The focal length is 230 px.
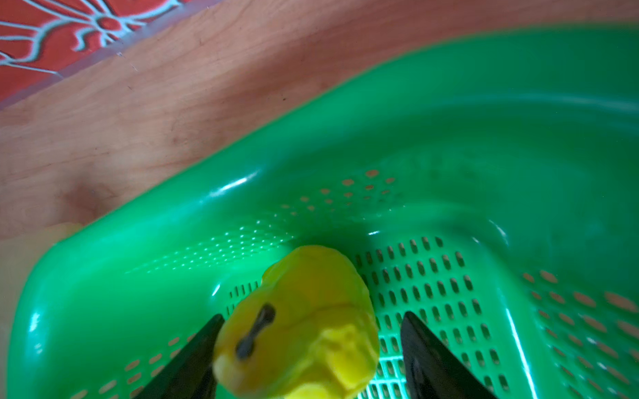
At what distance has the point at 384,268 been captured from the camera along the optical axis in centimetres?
13.7

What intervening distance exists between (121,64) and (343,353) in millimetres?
317

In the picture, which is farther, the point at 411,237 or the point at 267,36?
the point at 267,36

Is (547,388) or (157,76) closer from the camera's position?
(547,388)

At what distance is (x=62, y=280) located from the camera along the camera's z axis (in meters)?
0.102

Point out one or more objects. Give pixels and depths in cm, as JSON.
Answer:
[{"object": "bright yellow pear", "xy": [302, 325], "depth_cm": 8.7}]

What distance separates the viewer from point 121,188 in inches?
9.23

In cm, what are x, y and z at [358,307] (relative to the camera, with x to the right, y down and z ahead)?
(1.8, 4.6, 10.8)

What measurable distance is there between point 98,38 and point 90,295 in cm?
29.3

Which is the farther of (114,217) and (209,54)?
(209,54)

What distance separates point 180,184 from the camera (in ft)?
0.222

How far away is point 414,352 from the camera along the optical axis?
0.087 meters

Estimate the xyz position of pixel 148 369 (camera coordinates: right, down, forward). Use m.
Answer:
(-0.110, 0.102, 0.148)

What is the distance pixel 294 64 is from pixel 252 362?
0.528 feet

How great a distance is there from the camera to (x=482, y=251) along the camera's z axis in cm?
11.8

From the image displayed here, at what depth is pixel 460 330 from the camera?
12.4 centimetres

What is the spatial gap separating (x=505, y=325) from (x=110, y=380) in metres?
0.217

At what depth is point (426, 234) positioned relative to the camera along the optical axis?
12.8cm
